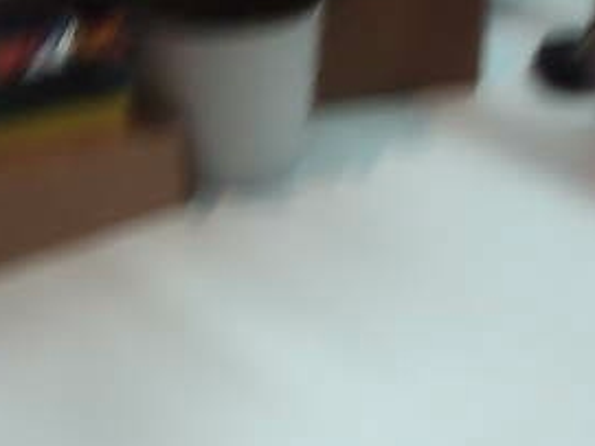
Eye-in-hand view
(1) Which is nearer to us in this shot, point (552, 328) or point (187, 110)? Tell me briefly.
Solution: Going with point (552, 328).
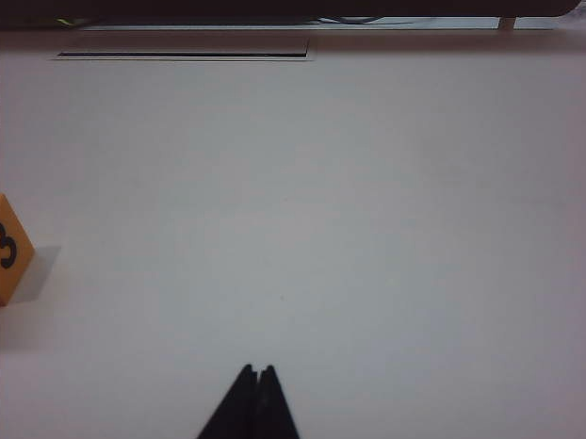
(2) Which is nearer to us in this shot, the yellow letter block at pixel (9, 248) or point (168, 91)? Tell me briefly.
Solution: Going with the yellow letter block at pixel (9, 248).
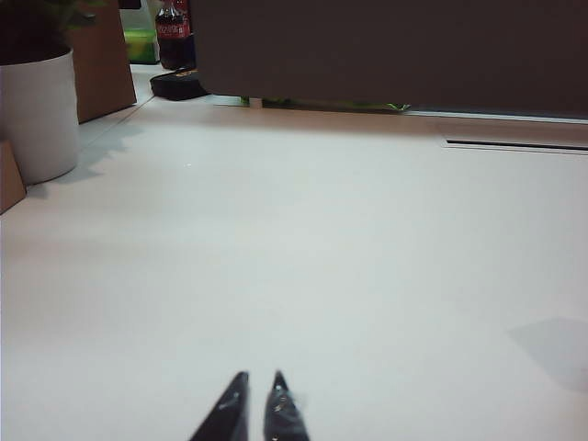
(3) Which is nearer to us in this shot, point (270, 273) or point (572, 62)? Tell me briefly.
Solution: Going with point (270, 273).
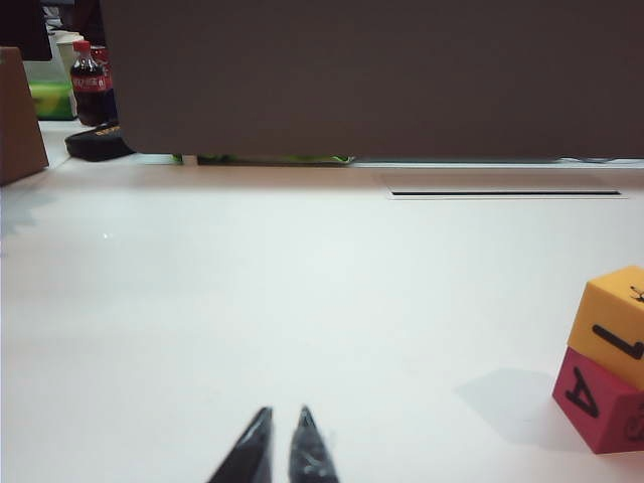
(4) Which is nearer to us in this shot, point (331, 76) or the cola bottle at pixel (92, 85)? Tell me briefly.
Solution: Going with point (331, 76).
